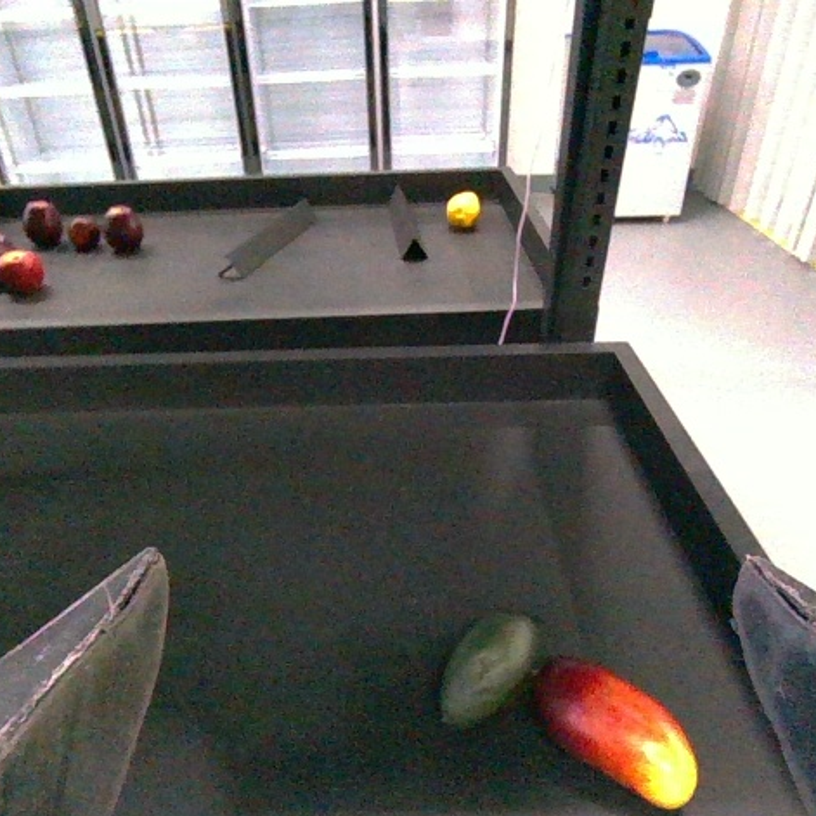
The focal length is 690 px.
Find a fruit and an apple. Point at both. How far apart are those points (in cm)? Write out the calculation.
Fruit: at (607, 723), depth ≈ 46.4 cm
Apple: at (40, 215), depth ≈ 139.5 cm
Difference across the image ≈ 106.7 cm
Depth difference = 139.5 - 46.4 = 93.1 cm
Total distance = √(difference across the image² + depth difference²) = √(106.7² + 93.1²) = 141.6 cm
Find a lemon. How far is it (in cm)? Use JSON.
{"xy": [465, 207], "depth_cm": 141.4}
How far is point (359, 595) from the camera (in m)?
0.629
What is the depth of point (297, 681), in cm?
55.1
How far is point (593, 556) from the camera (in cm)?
66.5
